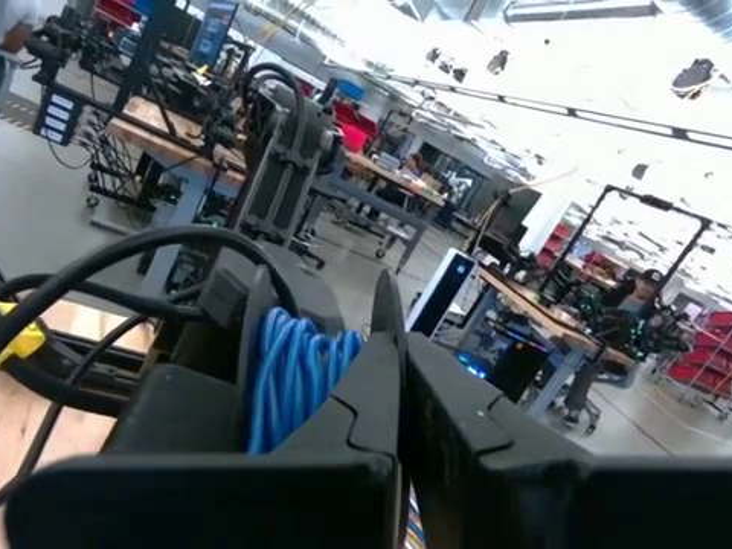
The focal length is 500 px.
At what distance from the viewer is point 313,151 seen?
1.281ft

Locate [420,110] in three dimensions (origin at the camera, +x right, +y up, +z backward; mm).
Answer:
(595, 1813, -5434)

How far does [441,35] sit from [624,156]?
7.420 feet

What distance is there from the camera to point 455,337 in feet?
12.31

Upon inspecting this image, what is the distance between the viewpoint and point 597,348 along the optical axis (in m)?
3.12

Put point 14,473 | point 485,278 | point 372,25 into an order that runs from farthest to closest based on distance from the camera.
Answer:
1. point 372,25
2. point 485,278
3. point 14,473

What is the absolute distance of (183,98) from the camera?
7.204 feet

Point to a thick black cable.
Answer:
[61,290]

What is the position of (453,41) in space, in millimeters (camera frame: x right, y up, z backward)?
(942, 2505, -5282)

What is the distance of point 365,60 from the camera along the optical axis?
206.26 inches

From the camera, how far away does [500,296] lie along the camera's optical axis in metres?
3.66

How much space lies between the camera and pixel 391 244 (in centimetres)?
542.0

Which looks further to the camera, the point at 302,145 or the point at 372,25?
the point at 372,25

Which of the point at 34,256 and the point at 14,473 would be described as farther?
the point at 34,256

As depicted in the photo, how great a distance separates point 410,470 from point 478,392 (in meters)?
0.02

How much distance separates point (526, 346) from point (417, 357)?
344.8 cm

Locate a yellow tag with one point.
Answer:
(17, 339)

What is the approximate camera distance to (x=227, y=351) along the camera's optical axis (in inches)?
8.16

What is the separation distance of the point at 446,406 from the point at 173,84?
2.47 m
